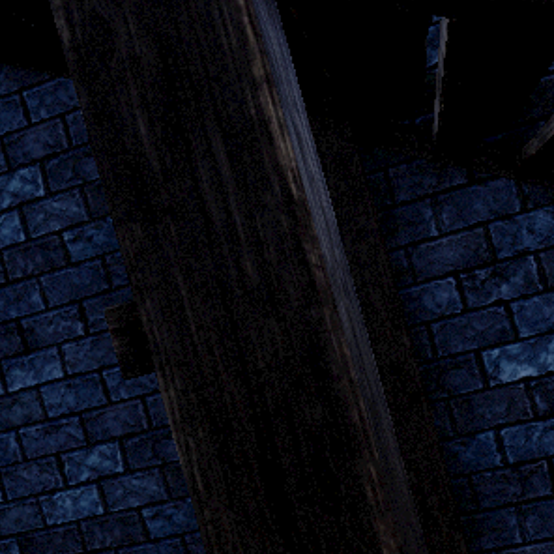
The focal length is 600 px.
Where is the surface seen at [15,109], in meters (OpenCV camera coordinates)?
(-1.33, -0.86, 3.27)

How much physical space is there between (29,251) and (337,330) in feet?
8.95

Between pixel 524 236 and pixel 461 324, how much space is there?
493 mm

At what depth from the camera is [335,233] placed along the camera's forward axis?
1.18 meters

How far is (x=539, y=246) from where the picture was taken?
264 cm

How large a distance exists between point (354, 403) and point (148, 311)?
0.37 meters

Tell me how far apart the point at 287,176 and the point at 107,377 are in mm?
2506

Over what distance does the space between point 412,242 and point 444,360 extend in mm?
576

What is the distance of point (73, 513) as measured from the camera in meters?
3.25

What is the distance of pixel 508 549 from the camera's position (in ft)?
8.87

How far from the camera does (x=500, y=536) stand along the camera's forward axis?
8.89ft

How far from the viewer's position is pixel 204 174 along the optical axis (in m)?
0.97

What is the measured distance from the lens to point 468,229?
272 cm

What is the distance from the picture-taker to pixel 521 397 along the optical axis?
267 centimetres

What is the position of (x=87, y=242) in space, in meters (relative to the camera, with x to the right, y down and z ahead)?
(-0.96, -0.17, 3.19)

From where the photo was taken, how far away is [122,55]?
1.00 m

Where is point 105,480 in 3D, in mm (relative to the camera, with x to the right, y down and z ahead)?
(-888, 1082, 3199)

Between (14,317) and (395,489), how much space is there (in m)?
2.79
